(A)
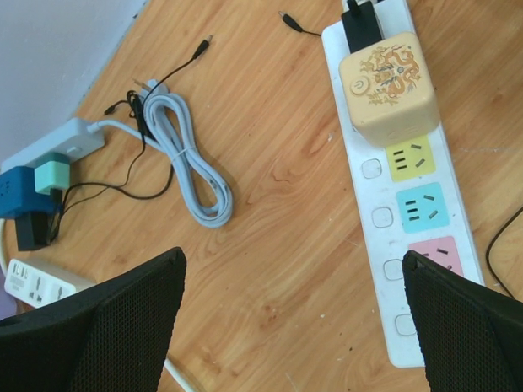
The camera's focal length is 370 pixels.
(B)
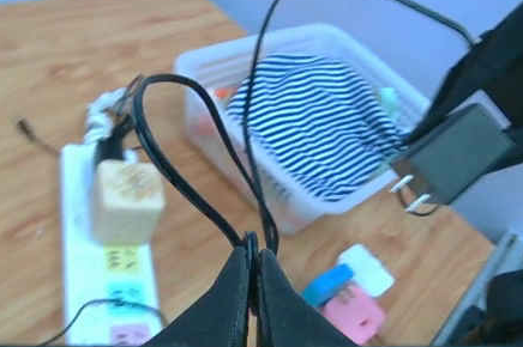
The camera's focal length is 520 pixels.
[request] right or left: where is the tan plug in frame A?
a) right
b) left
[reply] a)
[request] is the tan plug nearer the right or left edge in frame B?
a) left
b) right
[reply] a)
